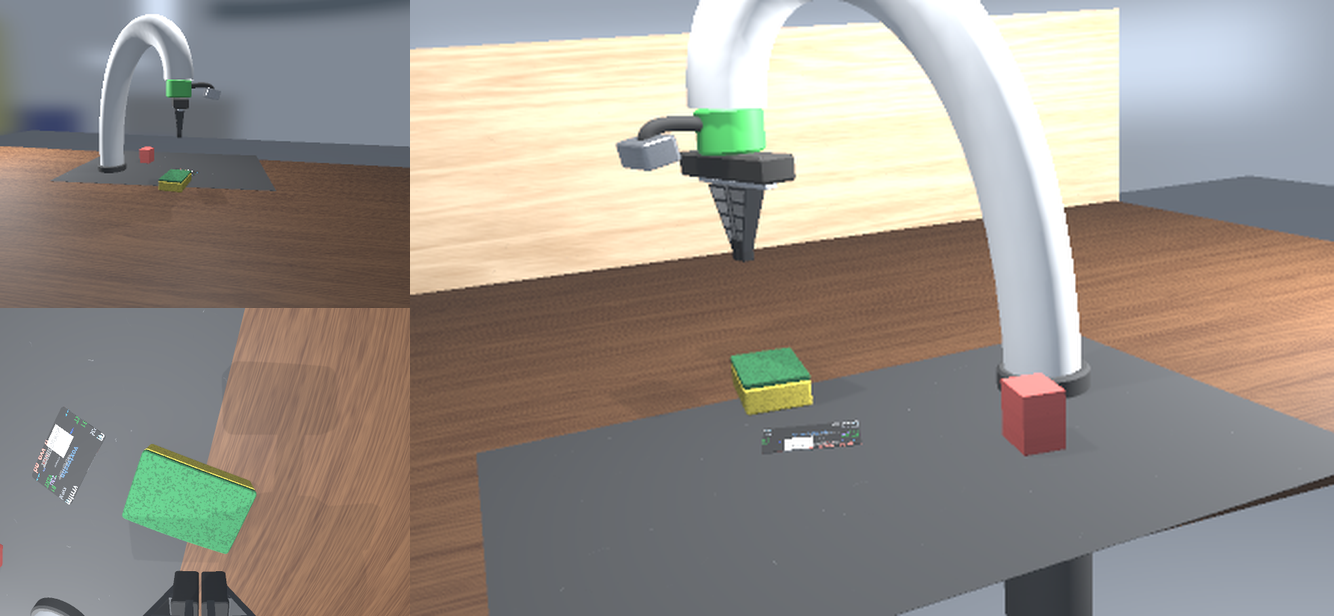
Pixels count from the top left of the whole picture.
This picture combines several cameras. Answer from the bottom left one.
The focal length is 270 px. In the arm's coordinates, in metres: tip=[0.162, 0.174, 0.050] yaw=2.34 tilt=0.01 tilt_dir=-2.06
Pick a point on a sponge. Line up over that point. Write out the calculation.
Sponge: at (188, 499)
Spot straight below the gripper: (200, 496)
Error right in the image ~ -0.011 m
Error up in the image ~ -0.002 m
Image right, in the arm's axes = (cos(yaw), sin(yaw)) = (cos(2.34), sin(2.34)) = (-0.696, 0.718)
Image up, in the arm's axes = (-sin(yaw), cos(yaw)) = (-0.718, -0.696)
Move = error right * image right + error up * image up = -0.011 * (-0.696, 0.718) + (-0.002) * (-0.718, -0.696) = (0.009, -0.007) m
Goal = tip + move = (0.162, 0.174) + (0.009, -0.007) = (0.171, 0.167) m
Length of the move = sqrt(0.009**2 + (-0.007)**2) = 0.011 m
Lined up before the move (within 0.02 m)? 0.011 < 0.02, so yes
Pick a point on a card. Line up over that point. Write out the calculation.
Card: at (67, 454)
Spot straight below the gripper: (200, 496)
Error right in the image ~ -0.131 m
Error up in the image ~ 0.025 m
Image right, in the arm's axes = (cos(yaw), sin(yaw)) = (cos(2.34), sin(2.34)) = (-0.696, 0.718)
Image up, in the arm's axes = (-sin(yaw), cos(yaw)) = (-0.718, -0.696)
Move = error right * image right + error up * image up = -0.131 * (-0.696, 0.718) + 0.025 * (-0.718, -0.696) = (0.073, -0.111) m
Goal = tip + move = (0.162, 0.174) + (0.073, -0.111) = (0.235, 0.063) m
Length of the move = sqrt(0.073**2 + (-0.111)**2) = 0.133 m
Lined up before the move (within 0.02 m)? 0.133 >= 0.02, so no
